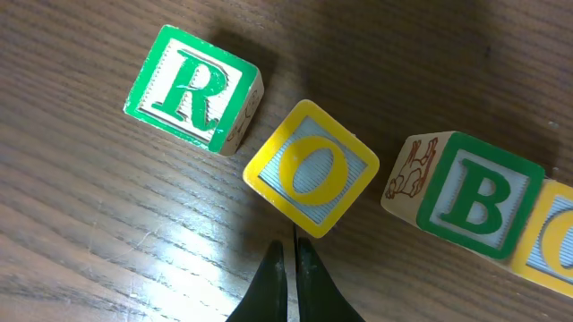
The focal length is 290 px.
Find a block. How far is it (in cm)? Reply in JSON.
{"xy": [311, 169], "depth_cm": 8.3}
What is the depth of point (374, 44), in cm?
11.1
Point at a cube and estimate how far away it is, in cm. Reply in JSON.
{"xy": [462, 189], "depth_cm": 8.3}
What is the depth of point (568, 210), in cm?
8.3
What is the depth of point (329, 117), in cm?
8.2
